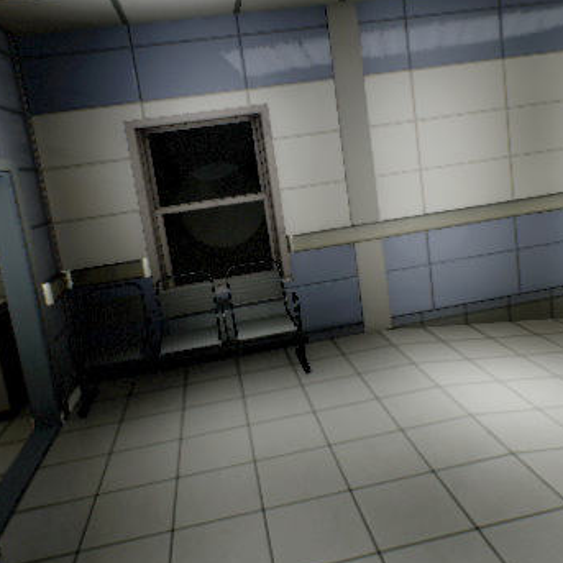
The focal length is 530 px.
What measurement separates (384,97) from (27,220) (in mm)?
3483

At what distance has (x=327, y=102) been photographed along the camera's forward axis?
505cm

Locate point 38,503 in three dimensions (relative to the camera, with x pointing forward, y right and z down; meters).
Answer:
(3.41, -1.52, 1.37)

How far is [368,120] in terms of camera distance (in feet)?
16.8

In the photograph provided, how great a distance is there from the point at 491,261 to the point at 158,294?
350 cm

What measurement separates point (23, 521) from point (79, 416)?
52.1 inches

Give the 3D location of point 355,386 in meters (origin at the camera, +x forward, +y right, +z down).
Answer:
(4.36, 0.60, 0.84)

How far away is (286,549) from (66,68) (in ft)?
14.1

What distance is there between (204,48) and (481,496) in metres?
4.23

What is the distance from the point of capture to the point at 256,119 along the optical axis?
507 centimetres

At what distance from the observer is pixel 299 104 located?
5.01m

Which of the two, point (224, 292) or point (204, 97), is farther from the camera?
point (224, 292)

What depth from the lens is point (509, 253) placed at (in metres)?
5.66

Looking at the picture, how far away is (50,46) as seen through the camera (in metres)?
4.59

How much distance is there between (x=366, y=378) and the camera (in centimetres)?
448

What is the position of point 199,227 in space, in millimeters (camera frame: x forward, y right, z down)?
(5242, -821, -562)

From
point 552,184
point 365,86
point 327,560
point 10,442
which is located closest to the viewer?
point 327,560

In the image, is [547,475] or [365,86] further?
[365,86]

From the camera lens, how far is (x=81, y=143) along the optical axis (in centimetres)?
480

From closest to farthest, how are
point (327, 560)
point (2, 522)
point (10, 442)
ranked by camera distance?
point (327, 560)
point (2, 522)
point (10, 442)

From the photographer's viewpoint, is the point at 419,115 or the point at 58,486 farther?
the point at 419,115

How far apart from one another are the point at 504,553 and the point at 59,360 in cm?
368

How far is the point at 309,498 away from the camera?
306 centimetres
